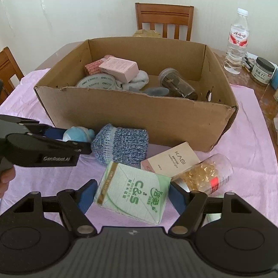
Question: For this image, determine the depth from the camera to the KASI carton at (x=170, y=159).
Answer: 0.218 meters or so.

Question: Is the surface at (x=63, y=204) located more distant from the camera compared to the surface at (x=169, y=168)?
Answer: no

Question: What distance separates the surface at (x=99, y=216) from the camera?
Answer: I'd say 0.195 meters.

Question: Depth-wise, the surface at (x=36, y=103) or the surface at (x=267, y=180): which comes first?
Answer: The surface at (x=267, y=180).

